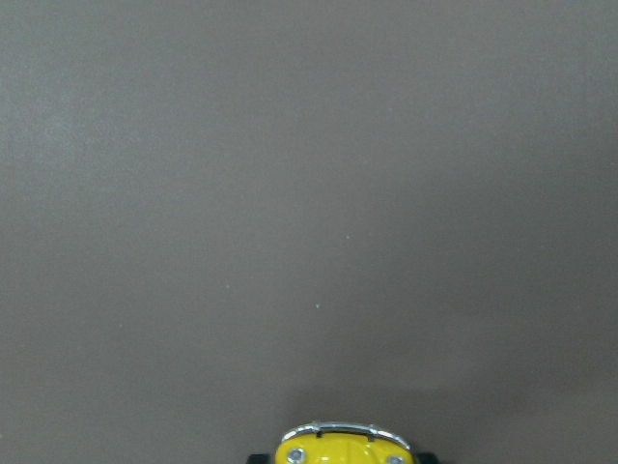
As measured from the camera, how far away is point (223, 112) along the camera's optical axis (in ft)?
0.609

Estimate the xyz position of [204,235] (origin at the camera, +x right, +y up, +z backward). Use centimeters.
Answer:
(-4.2, -0.1, -17.8)

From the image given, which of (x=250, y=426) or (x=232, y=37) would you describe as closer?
(x=250, y=426)

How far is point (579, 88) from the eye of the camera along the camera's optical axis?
0.593 ft

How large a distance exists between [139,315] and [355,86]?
12.6 cm

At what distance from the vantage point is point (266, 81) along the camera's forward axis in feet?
0.613

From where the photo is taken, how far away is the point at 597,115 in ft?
0.586

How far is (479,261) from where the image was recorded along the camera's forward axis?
6.76 inches

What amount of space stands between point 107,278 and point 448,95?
155 mm

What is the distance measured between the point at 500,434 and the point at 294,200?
11.5 cm

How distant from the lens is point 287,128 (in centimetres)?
18.3

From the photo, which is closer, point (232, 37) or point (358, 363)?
point (358, 363)

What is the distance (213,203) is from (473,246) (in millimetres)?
103

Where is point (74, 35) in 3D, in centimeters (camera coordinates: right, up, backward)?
(-10.2, 8.6, -19.4)

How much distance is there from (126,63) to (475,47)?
147 mm

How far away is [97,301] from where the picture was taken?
0.576 feet

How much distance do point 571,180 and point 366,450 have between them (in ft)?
0.419

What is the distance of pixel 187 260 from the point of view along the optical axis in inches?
6.95

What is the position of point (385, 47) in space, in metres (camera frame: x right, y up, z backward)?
(0.032, 0.078, -0.187)

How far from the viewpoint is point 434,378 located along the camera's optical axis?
0.544 ft

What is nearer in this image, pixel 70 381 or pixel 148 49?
pixel 70 381
